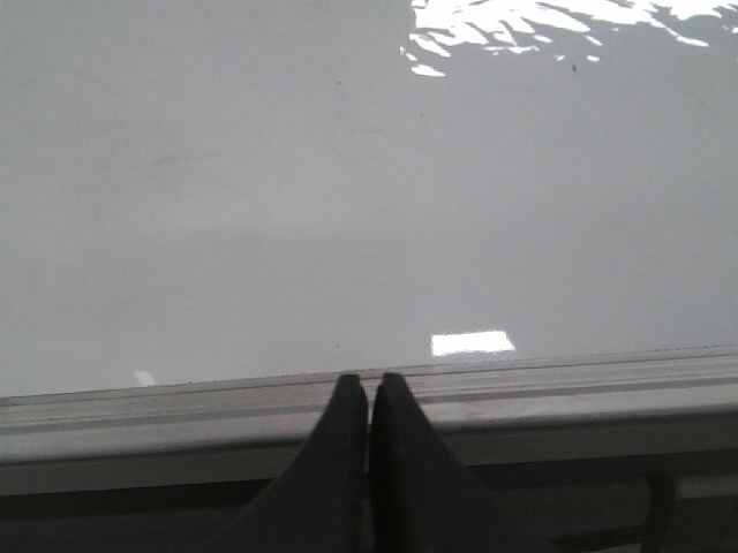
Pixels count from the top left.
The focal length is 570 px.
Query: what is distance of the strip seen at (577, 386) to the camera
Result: roughly 17.9 centimeters
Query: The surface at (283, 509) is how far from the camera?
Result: roughly 6.8 centimeters
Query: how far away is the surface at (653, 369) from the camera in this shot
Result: roughly 17.9 centimeters
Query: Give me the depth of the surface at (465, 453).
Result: roughly 18.3 centimeters
